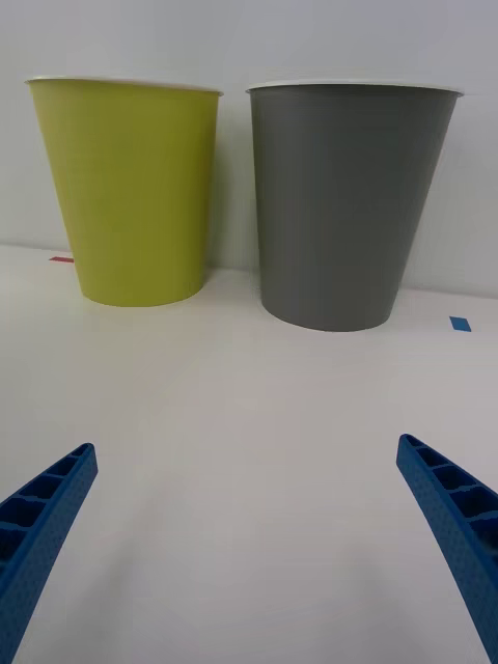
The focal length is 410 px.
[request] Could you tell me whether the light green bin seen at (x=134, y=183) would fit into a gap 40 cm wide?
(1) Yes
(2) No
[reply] 1
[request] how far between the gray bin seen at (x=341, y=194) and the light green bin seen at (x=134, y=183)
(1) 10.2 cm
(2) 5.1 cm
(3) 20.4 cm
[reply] 3
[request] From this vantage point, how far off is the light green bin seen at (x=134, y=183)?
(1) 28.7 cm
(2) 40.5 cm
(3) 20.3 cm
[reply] 2
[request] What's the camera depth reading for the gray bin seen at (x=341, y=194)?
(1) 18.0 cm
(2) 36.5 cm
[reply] 2
